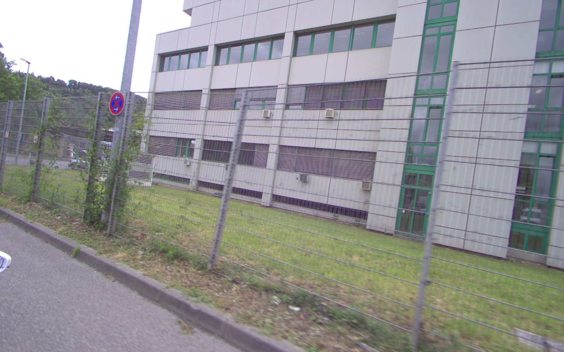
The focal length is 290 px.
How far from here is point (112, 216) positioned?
5.01 meters

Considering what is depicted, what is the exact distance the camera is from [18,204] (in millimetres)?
6805

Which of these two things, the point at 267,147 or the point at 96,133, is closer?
the point at 96,133

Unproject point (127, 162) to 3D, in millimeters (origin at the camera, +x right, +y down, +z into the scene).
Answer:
(-2616, -355, 4879)

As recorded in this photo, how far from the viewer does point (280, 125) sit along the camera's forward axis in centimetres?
1972

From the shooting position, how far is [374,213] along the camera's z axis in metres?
15.5

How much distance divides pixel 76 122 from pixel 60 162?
3.27ft

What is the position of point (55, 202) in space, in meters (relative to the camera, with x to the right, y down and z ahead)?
(-5.07, 0.40, 6.46)

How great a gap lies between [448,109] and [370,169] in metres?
14.6

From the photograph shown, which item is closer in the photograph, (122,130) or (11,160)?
(122,130)

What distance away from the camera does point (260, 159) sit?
820 inches

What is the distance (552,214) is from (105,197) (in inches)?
688

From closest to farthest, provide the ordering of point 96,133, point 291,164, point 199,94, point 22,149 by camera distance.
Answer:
point 199,94, point 96,133, point 22,149, point 291,164

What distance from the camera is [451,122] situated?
7.95 feet

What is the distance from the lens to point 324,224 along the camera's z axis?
14.4 meters

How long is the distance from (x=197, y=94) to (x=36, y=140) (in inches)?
207

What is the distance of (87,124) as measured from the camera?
223 inches

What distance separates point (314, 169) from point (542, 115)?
16292mm

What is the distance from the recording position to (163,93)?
4650 millimetres

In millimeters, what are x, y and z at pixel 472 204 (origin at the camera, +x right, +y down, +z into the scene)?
(8574, 877, 13163)

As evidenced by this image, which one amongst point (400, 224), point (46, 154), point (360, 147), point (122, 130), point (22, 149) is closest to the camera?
point (122, 130)

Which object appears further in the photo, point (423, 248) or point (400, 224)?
point (400, 224)

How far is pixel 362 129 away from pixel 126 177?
14293mm
